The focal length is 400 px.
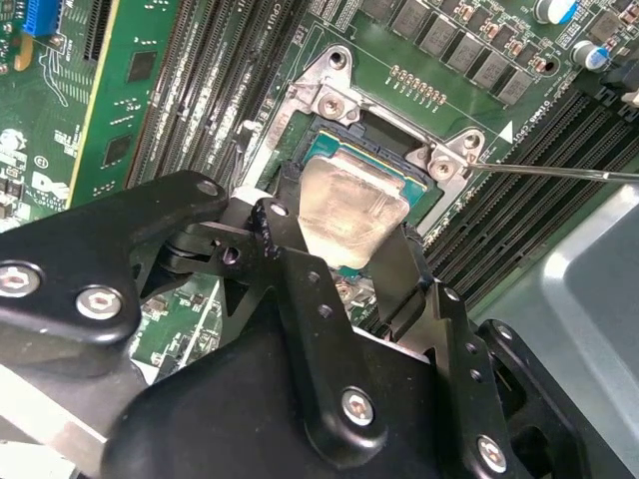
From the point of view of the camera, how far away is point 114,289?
0.064 m

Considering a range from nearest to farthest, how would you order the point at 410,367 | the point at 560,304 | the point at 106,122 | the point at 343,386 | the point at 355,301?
1. the point at 343,386
2. the point at 410,367
3. the point at 106,122
4. the point at 560,304
5. the point at 355,301

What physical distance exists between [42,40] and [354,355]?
0.141 m

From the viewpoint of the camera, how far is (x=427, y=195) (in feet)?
0.506

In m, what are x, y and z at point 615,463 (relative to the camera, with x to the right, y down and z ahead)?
(0.064, 0.048, 0.084)

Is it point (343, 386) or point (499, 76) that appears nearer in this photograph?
point (343, 386)

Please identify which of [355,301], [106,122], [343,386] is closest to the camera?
[343,386]

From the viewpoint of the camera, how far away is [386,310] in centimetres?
13.4

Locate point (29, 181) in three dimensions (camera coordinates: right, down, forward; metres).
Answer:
(-0.116, -0.023, 0.158)

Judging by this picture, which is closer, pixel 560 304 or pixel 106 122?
pixel 106 122

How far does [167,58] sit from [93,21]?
22mm

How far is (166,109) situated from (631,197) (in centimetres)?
17.6

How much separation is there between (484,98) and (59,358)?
0.138 m

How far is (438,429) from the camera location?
0.074m

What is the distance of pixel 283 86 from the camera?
13.3 cm

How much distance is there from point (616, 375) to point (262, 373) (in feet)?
0.414

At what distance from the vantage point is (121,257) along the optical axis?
70 mm

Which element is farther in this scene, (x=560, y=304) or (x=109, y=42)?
(x=560, y=304)

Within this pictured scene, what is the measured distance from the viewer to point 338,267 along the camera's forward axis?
0.545ft

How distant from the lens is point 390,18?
12.0 centimetres

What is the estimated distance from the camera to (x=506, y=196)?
15.5 centimetres

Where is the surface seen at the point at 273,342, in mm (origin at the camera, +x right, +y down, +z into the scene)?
(-8, 20, 74)

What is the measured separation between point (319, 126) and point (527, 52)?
7.0 cm
